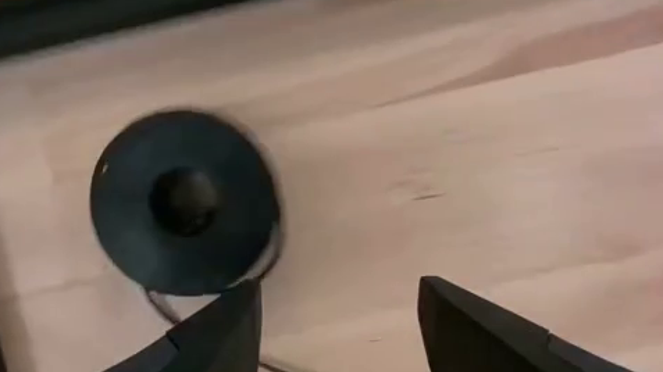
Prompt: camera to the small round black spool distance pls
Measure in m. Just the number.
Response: 0.182

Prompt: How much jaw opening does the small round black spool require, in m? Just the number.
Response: 0.071

